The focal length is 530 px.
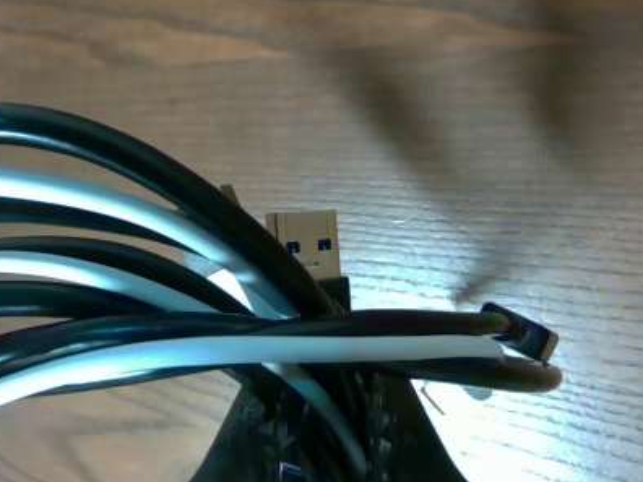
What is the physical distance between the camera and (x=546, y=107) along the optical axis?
0.589 feet

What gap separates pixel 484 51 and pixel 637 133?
2.22 inches

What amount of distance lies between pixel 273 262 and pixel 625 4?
152mm

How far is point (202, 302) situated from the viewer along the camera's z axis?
0.270 feet

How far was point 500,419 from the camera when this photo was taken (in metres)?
0.210

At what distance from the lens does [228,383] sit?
0.259 meters

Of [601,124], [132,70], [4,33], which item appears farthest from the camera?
[4,33]

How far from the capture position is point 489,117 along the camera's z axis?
0.613 feet

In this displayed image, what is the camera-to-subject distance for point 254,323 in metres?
0.082

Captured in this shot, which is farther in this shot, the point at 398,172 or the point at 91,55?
the point at 91,55

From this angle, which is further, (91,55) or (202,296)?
(91,55)

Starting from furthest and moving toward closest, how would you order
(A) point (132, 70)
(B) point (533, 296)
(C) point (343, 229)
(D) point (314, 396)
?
(A) point (132, 70) > (C) point (343, 229) > (B) point (533, 296) > (D) point (314, 396)

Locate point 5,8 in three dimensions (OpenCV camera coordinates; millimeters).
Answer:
(-163, -120, 263)

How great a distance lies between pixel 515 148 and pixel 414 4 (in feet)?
0.207

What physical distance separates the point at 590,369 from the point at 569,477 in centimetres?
4.6

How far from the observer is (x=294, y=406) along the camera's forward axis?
79 mm

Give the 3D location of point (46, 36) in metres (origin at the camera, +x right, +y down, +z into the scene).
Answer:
(-0.138, -0.102, 0.256)

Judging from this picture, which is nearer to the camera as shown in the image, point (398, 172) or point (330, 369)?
point (330, 369)

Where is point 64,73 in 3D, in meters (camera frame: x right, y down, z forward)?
(-0.128, -0.083, 0.257)

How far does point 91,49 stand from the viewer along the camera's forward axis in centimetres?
24.7

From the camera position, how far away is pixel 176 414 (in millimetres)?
277

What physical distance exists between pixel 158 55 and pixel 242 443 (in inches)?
8.21

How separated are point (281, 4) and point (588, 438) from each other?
20.4cm
